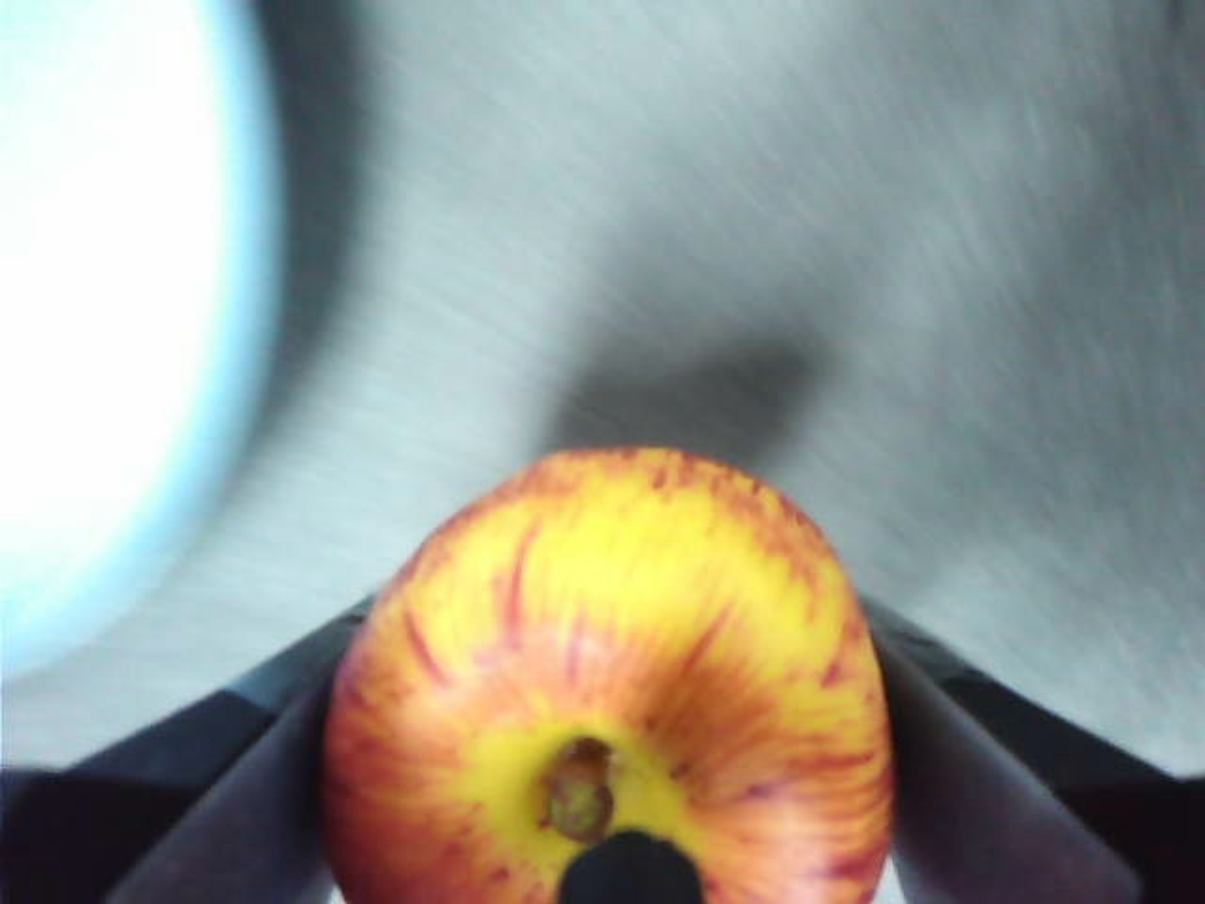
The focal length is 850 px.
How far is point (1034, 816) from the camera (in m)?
0.081
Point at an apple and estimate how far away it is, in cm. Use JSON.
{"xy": [626, 645], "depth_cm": 8.2}
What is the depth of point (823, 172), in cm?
14.9
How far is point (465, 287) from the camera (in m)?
0.159
